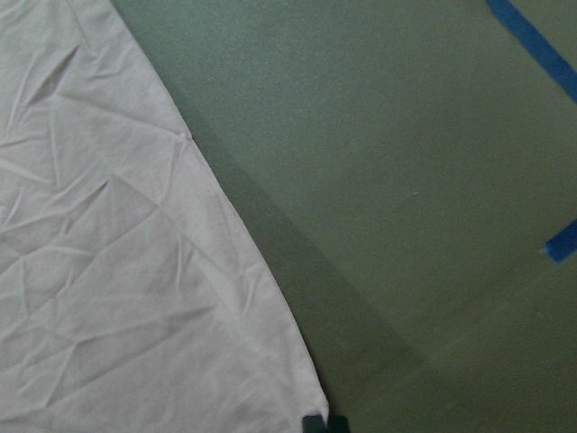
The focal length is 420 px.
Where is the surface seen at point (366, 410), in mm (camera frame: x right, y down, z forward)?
(33, 85, 181)

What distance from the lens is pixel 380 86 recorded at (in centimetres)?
20.1

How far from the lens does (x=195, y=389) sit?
7.41 inches

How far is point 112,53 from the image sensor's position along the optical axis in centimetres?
21.7

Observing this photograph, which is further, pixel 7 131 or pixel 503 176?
pixel 7 131

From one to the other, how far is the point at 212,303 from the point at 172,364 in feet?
0.108

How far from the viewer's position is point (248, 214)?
198 millimetres

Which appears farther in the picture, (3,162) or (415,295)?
(3,162)

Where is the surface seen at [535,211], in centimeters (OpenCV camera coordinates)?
(11.0, -0.2, 18.6)

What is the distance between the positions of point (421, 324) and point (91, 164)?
0.176m

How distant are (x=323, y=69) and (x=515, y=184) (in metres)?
0.105

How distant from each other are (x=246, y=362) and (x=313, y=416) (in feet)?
0.120

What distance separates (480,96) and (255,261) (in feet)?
0.429

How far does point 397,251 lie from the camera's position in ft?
0.621

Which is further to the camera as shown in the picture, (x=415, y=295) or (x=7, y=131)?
(x=7, y=131)

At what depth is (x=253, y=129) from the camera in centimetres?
20.4

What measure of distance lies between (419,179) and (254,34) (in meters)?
0.109

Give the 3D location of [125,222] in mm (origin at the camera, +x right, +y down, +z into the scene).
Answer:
(-80, 4, 203)

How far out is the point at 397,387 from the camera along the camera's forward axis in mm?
181

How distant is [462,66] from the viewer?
0.652 ft

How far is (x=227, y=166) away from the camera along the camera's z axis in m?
0.202
